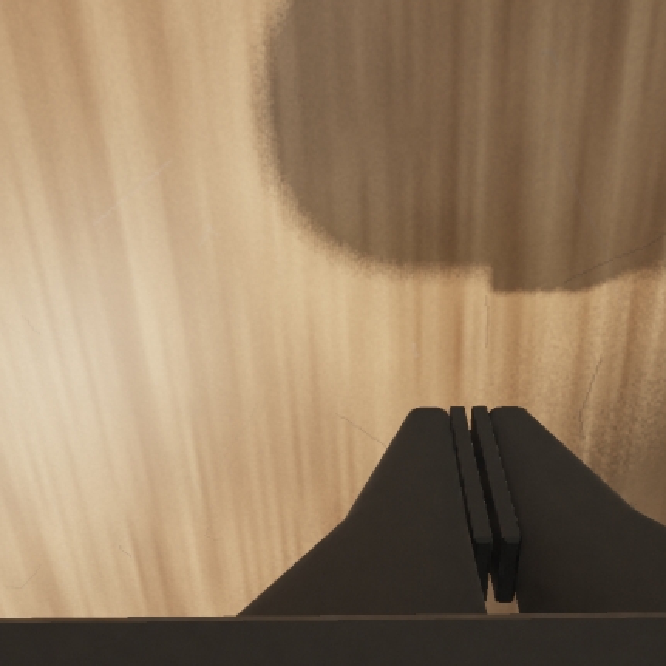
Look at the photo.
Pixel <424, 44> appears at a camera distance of 111 mm.
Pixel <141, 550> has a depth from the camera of 158 mm.
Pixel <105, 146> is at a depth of 120 mm.
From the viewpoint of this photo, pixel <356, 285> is 129 mm away.
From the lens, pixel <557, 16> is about 108 mm away.
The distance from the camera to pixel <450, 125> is 116 mm.
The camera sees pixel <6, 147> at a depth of 121 mm.
